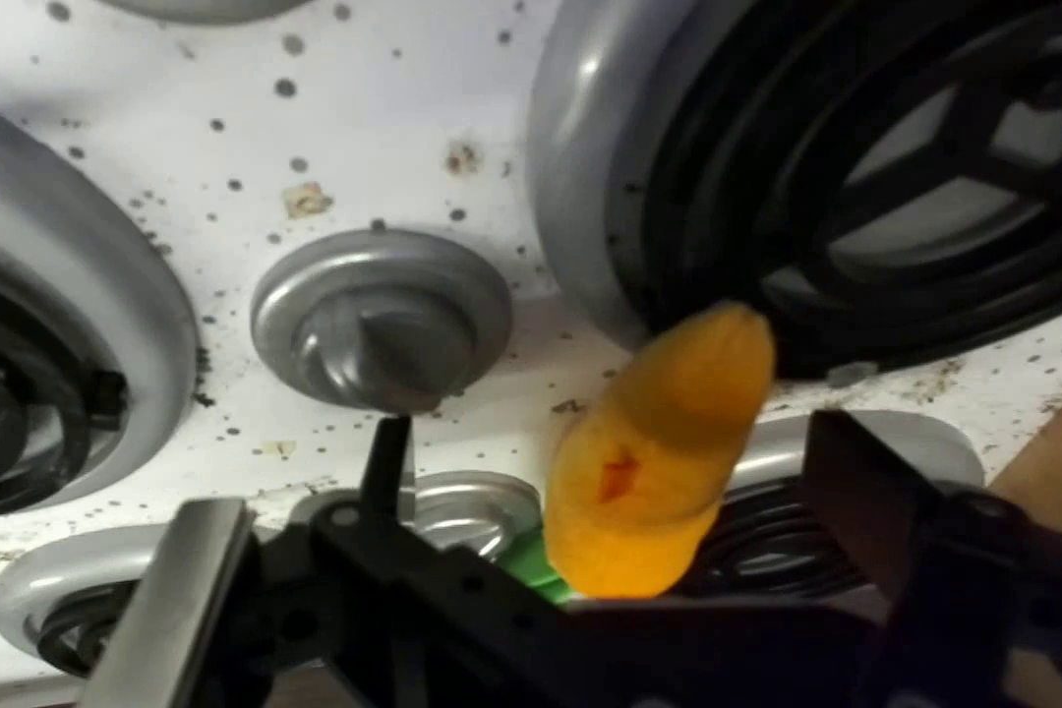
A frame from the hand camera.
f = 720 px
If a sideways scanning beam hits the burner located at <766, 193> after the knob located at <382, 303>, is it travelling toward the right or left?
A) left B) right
B
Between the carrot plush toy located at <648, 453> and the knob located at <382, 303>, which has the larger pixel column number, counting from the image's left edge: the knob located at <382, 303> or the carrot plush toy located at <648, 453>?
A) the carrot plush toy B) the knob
A
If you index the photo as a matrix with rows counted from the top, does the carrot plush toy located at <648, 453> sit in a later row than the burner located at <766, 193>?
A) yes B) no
A
